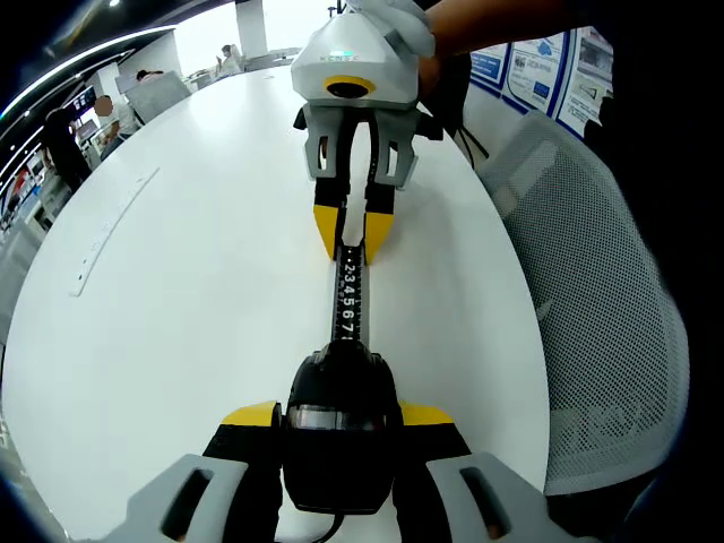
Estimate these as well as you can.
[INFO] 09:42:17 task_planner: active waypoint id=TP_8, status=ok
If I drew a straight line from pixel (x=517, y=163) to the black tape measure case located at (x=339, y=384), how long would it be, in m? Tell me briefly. Pixel (x=517, y=163) and the black tape measure case located at (x=339, y=384) sit about 0.380m from each other.
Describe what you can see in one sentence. Two grippers with yellow-tipped jaws are at a white table, one holding a black tape measure and the other gripping the end of its pulled-out tape, with a mesh-backed chair to the right and people in the background.
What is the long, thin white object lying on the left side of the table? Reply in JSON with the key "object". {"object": "a white ruler-like strip"}
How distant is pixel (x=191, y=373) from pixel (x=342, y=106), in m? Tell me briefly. The 3D distance between pixel (x=342, y=106) and pixel (x=191, y=373) comes to 0.244m.
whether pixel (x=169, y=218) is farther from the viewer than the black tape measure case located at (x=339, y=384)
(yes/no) Yes.
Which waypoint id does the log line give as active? The active waypoint id is TP_8.
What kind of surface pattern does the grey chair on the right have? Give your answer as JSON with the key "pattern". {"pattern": "fine mesh"}
